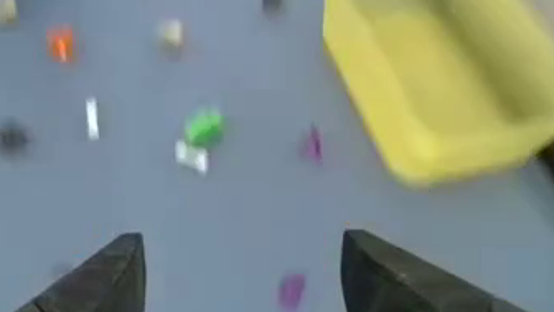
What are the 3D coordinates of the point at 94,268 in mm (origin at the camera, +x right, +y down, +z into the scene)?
(-29, 18, 83)

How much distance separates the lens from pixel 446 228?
39.6cm

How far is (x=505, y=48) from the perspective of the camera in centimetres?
45.3

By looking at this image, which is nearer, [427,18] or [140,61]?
[140,61]

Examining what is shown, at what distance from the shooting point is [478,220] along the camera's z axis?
1.322 ft

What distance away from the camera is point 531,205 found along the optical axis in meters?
0.416

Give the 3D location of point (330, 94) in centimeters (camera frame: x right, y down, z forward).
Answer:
(4.1, -4.9, 45.2)

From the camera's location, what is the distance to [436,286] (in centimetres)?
8.3

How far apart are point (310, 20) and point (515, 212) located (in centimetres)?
23.0

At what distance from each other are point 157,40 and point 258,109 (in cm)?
11.3

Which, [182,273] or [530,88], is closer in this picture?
[182,273]

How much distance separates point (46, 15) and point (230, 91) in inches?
7.37

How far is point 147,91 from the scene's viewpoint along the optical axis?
0.430 metres

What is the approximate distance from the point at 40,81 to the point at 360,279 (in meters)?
0.397

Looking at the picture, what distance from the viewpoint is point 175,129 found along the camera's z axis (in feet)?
1.356

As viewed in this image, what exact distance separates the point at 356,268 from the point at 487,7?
0.418 metres

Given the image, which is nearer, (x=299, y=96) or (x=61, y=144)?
(x=61, y=144)

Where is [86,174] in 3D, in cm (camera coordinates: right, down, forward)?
(-14.1, 1.3, 38.1)

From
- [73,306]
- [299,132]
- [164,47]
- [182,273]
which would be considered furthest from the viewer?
[164,47]

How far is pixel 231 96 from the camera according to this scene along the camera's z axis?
1.438 feet

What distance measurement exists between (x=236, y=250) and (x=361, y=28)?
7.18 inches

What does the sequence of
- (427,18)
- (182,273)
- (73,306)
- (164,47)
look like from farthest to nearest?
(427,18) > (164,47) > (182,273) > (73,306)

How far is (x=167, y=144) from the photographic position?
1.328ft
